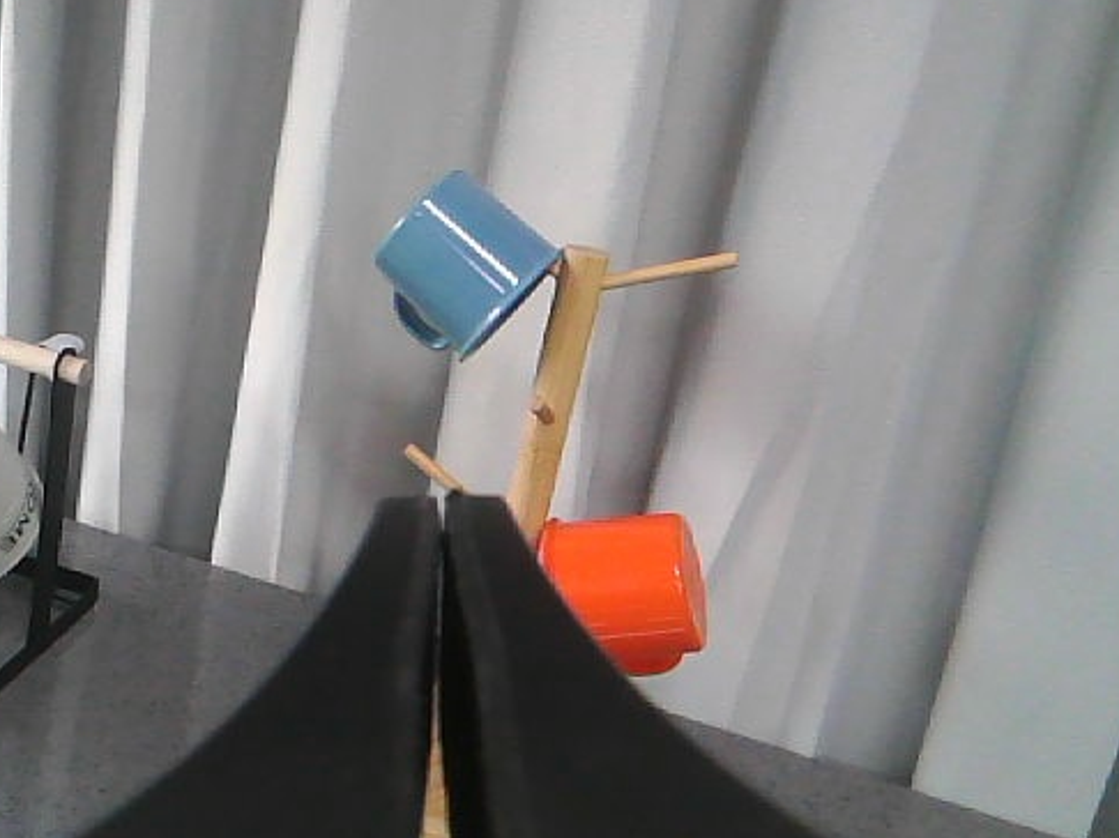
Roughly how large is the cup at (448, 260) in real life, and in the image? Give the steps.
Real size ~ 7.1 cm
Edge pixels: (399, 219), (511, 312)
Size in the image = sqrt((511 - 399)**2 + (312 - 219)**2) = 146 px
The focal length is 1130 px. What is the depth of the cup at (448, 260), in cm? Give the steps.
Depth = focal length * real size / size in the image = 1130 * 7.1 / 146 = 55.0 cm
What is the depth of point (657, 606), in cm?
54.3
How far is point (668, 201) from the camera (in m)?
0.65
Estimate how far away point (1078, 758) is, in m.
0.62
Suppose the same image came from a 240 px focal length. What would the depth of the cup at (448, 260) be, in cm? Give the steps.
Depth = focal length * real size / size in the image = 240 * 7.1 / 146 = 11.7 cm
